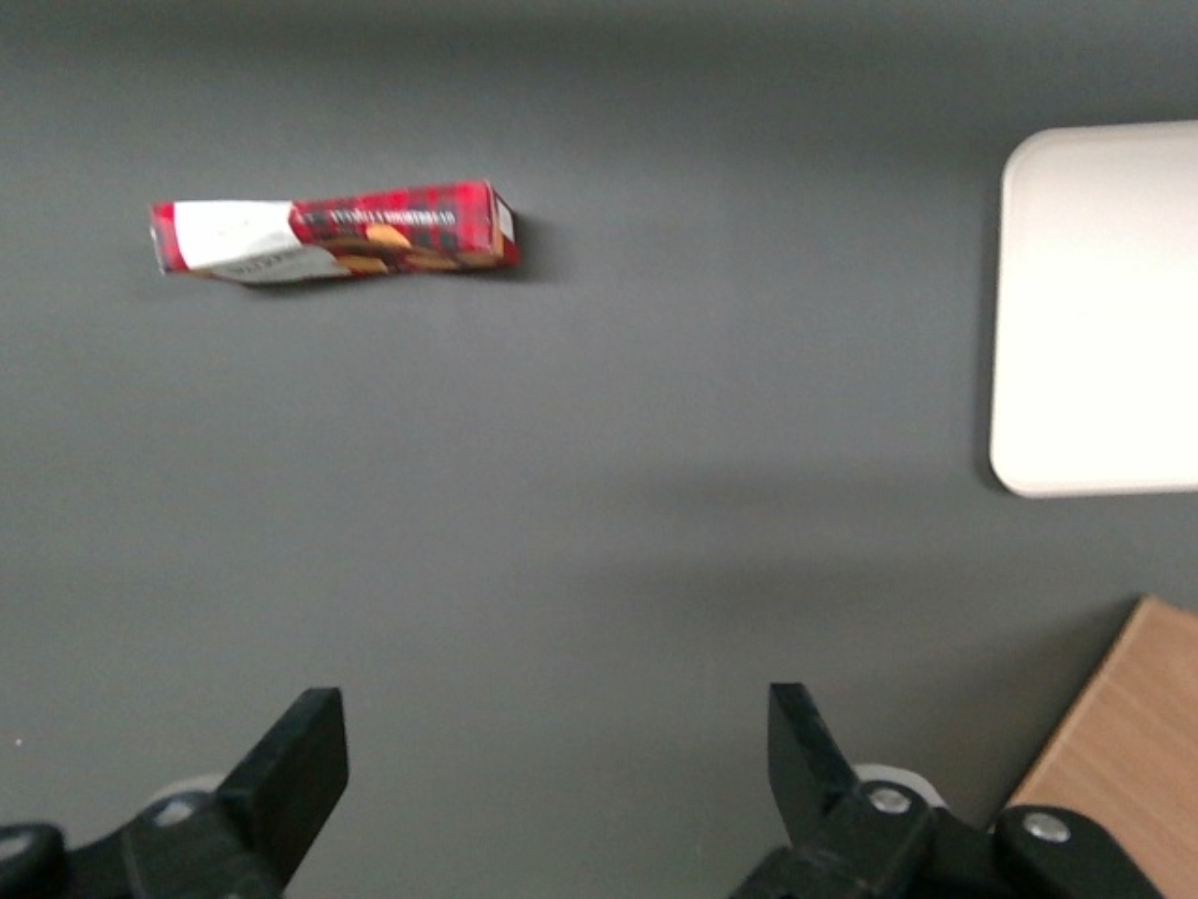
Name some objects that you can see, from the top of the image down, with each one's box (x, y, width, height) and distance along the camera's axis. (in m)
- white tray: [990, 122, 208, 374]; 0.550 m
- red cookie package: [152, 182, 367, 103]; 0.445 m
- brown wooden block: [1011, 597, 187, 300]; 0.536 m

